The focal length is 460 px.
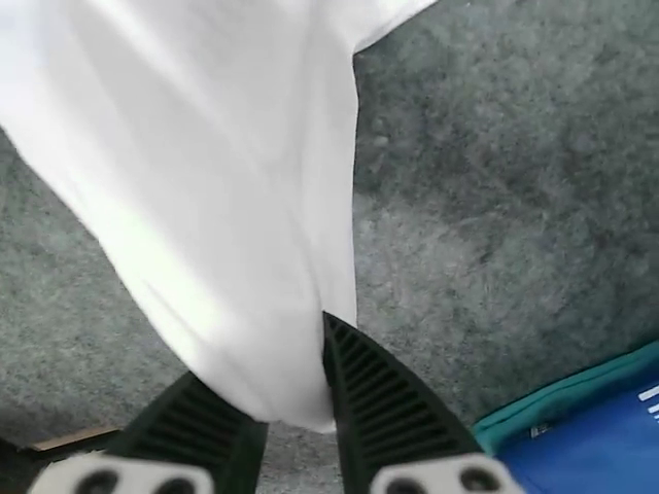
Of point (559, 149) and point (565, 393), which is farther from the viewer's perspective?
point (565, 393)

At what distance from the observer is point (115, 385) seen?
0.799 feet

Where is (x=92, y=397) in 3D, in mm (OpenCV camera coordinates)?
(-132, 80, 248)

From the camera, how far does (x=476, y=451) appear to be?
8.1 cm

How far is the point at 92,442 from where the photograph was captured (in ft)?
0.863

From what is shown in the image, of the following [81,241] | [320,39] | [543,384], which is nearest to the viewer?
[320,39]

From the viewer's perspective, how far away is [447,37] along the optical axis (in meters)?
0.166

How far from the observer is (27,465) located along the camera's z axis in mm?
266

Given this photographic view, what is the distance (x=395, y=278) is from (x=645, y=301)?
0.371ft

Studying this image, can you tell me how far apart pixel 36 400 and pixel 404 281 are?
208 millimetres

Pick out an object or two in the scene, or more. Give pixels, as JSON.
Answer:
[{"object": "cloth", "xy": [205, 185]}]

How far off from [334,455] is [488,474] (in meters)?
0.206

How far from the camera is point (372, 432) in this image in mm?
89

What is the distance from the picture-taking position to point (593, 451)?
0.200 m

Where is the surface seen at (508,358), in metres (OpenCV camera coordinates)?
(0.082, 0.054, 0.228)

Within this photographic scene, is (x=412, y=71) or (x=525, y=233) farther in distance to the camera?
(x=525, y=233)

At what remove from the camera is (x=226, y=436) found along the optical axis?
0.292ft

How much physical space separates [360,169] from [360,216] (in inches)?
0.82
